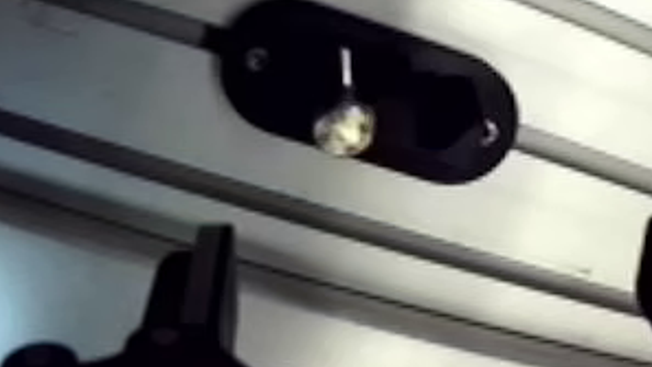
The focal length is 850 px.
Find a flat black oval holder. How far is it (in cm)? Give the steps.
Pixel: (433, 89)
Endpoints: (206, 38), (514, 141)
Span in pixels = sqrt((514 - 206)^2 + (141 - 38)^2) = 325 px
Physical span: about 11.2 cm
Distance from the camera = focal length * physical span / span in pixels = 850 * 11.2 / 325 = 29.3 cm
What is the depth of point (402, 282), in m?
0.31
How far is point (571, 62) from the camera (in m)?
0.29
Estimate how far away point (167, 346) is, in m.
0.12
